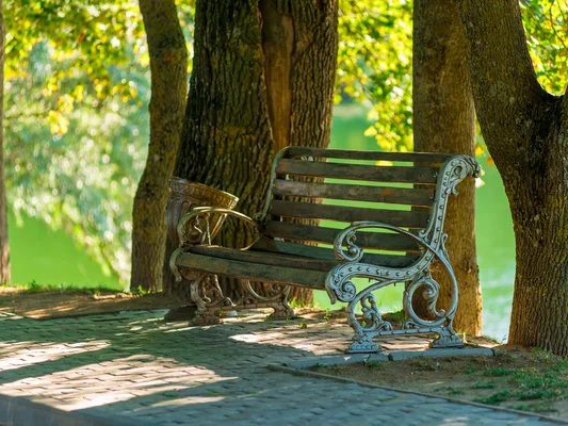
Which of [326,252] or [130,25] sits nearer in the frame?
[326,252]

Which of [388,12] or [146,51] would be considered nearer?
[388,12]

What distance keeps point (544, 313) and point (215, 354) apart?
2199mm

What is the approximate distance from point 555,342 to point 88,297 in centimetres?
538

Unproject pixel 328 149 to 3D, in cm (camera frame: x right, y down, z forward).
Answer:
(32, -45, 1286)

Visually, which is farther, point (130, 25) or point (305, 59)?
point (130, 25)

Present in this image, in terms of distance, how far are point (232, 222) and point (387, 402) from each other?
250 inches

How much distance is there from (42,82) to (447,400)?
94.8 ft

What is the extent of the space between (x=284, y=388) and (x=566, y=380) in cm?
156

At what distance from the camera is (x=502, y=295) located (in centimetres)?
3425

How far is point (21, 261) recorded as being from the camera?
50182 millimetres

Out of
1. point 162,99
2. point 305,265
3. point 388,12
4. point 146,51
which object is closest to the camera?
point 305,265

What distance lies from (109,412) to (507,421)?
182cm

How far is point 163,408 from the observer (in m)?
8.48

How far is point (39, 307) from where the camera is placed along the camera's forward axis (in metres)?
14.5

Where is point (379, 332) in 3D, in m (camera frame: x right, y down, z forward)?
(0.57, 0.71, 10.74)

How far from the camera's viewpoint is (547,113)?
11.6 meters

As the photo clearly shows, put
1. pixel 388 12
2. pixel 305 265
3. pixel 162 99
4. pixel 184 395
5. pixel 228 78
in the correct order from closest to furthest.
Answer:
pixel 184 395
pixel 305 265
pixel 228 78
pixel 162 99
pixel 388 12

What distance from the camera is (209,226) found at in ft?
43.4

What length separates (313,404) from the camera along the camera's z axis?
8.63 meters

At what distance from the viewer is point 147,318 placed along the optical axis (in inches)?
528

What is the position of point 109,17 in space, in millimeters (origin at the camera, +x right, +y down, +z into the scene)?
(-2419, -2707, 24980)

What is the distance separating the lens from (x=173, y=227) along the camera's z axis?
13.0 meters
